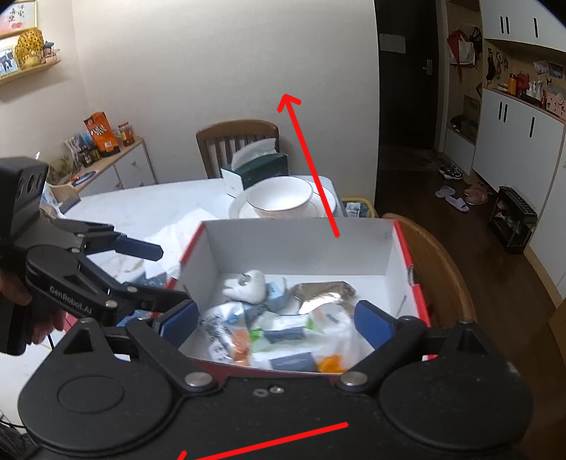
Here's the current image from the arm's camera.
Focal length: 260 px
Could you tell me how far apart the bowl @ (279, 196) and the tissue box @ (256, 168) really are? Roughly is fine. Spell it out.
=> Six inches
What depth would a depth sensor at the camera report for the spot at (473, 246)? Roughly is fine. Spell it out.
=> Fifty-six inches
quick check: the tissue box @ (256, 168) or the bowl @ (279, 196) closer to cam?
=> The bowl
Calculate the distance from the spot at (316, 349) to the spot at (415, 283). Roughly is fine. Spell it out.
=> Five inches
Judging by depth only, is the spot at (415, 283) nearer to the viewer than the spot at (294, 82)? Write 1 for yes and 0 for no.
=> 1
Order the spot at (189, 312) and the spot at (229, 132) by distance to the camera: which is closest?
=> The spot at (189, 312)
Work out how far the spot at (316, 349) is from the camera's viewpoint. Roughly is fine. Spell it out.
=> Nine inches
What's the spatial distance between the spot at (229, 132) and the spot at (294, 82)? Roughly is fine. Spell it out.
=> Sixteen inches
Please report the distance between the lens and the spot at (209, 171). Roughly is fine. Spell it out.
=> Fifty-five inches
